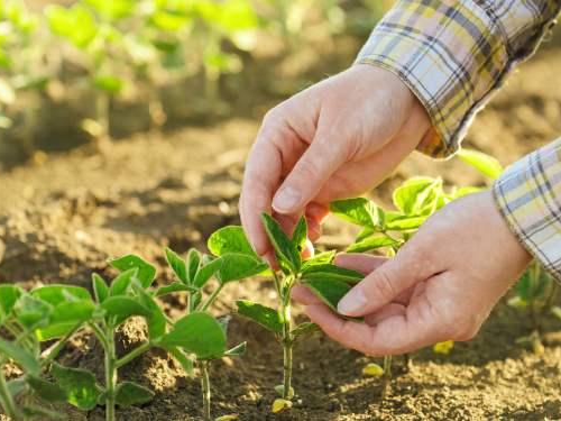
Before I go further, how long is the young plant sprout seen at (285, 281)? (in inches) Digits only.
4.5
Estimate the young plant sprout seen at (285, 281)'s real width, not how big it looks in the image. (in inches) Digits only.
3.0
